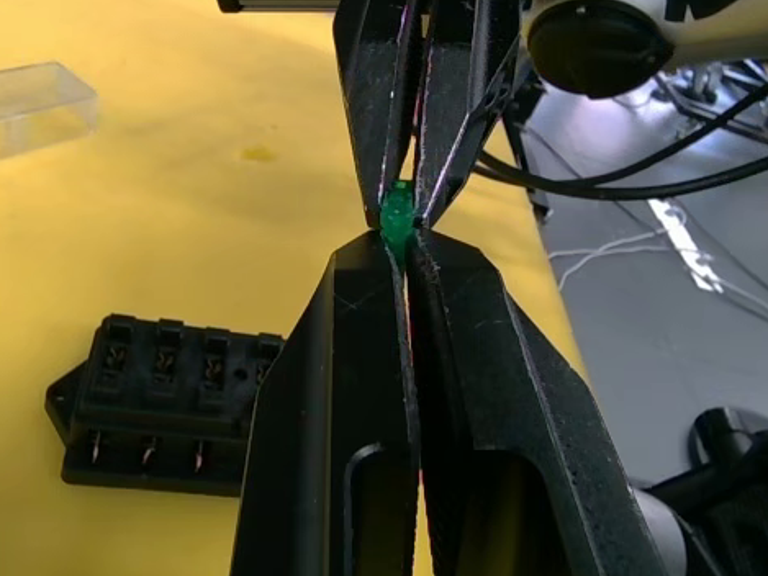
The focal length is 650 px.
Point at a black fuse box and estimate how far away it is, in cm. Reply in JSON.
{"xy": [151, 414], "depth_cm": 18.1}
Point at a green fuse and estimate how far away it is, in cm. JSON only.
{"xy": [395, 213], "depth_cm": 9.6}
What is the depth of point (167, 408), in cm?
18.3
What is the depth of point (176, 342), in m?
0.200
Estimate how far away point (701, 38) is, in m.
0.278
